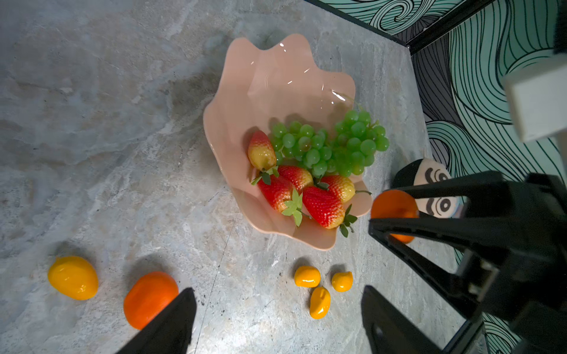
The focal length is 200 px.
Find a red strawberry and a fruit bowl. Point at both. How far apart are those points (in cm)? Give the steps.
Red strawberry: pixel (294, 173), depth ≈ 26.2 cm
Fruit bowl: pixel (274, 87), depth ≈ 28.4 cm
Offset in the image plane ≈ 11.9 cm
Depth offset = 28.4 - 26.2 = 2.2 cm
Total distance = sqrt(offset in the image plane^2 + depth offset^2) = sqrt(11.9^2 + 2.2^2) = 12.1 cm
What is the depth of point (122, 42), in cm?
21.7
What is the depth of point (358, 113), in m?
0.272
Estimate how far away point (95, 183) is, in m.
0.188
